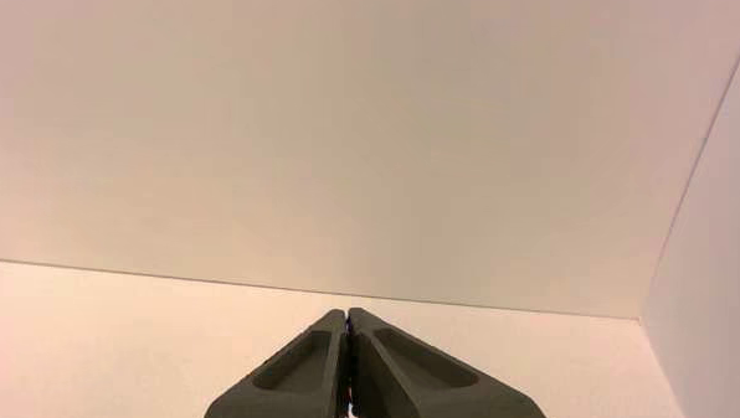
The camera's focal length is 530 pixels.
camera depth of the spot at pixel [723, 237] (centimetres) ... 49.8
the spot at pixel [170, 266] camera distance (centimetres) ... 65.7
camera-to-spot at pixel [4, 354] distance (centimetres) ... 53.7
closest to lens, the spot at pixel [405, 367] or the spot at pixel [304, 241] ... spot at pixel [405, 367]
